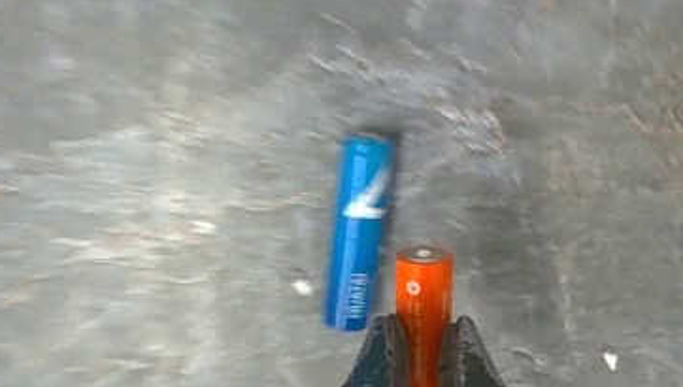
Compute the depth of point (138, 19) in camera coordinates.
18.0 cm

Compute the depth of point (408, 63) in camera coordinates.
17.3 cm

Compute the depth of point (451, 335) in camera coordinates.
13.2 cm

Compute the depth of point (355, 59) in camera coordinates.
17.5 cm

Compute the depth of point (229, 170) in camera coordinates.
18.3 cm

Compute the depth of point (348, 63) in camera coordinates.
17.5 cm

